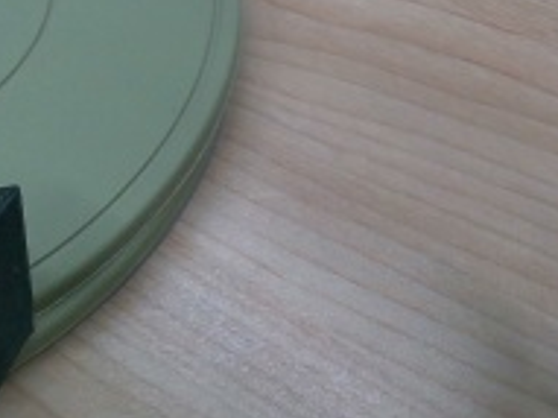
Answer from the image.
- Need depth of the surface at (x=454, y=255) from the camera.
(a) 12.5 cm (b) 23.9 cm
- a
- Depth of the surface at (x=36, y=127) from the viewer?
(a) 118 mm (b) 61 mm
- a
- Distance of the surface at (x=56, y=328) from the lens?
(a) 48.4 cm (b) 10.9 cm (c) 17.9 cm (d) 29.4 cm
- b
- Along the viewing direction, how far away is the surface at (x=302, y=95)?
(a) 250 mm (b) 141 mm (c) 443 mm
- b
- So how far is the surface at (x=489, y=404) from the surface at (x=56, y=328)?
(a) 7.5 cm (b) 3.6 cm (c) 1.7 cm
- a
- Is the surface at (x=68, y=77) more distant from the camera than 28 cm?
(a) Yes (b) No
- b
